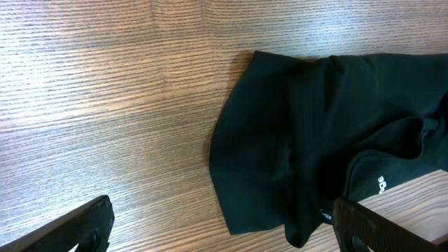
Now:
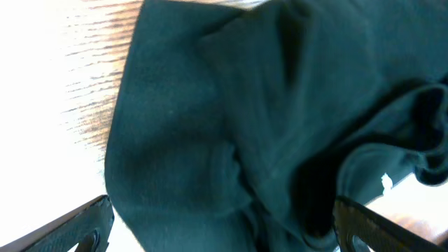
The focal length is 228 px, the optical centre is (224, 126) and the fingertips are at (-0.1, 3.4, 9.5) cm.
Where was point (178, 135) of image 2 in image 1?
[259, 128]
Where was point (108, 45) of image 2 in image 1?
[228, 72]
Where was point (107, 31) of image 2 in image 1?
[229, 65]
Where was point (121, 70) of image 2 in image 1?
[232, 86]
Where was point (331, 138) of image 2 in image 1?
[349, 143]
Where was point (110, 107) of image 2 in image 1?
[220, 106]
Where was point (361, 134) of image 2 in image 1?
[366, 143]
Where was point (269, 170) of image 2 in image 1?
[307, 155]
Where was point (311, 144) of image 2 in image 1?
[334, 144]
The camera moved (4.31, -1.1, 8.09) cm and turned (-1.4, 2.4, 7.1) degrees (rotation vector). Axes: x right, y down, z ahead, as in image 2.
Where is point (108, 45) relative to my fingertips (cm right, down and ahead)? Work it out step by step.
Match in image 1: (228, 72)
Lens distortion: small
Without the rotation = (228, 72) rotated by (1.4, -2.4, -7.1) degrees = (211, 67)
Parallax in x = 211 - 108 = 103 px
Pixels from centre = 211 - 224 = -13 px
Depth = (focal length × move right - pixels from centre × move ahead) / parallax = (228 × 4.31 - (-13) × 8.09) / 103 = (982.68 - (-105.17)) / 103 = 1087.85 / 103 = 10.6 cm
Right of the camera = (x - centre x) × depth / focal length = (108 - 224) × 10.6 / 228 = -5.4 cm
Down from the camera = (y - centre y) × depth / focal length = (45 - 126) × 10.6 / 228 = -3.8 cm
Offset = (right, down, depth) - fingertips = (-5.4, -3.8, 10.6) - (-0.1, 3.4, 9.5) = (-5.3, -7.2, 1.1) cm
If I closed now, would that point be between the fingertips? no
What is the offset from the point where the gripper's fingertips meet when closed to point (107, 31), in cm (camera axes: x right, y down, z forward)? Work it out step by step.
Match in image 1: (229, 65)
Lens distortion: small
Without the rotation = (229, 65) rotated by (1.4, -2.4, -7.1) degrees = (211, 59)
Parallax in x = 211 - 107 = 104 px
Pixels from centre = 211 - 224 = -13 px
Depth = (focal length × move right - pixels from centre × move ahead) / parallax = (228 × 4.31 - (-13) × 8.09) / 104 = (982.68 - (-105.17)) / 104 = 1087.85 / 104 = 10.5 cm
Right of the camera = (x - centre x) × depth / focal length = (107 - 224) × 10.5 / 228 = -5.4 cm
Down from the camera = (y - centre y) × depth / focal length = (31 - 126) × 10.5 / 228 = -4.4 cm
Offset = (right, down, depth) - fingertips = (-5.4, -4.4, 10.5) - (-0.1, 3.4, 9.5) = (-5.3, -7.8, 1.0) cm
If I closed now, would that point be between the fingertips? no
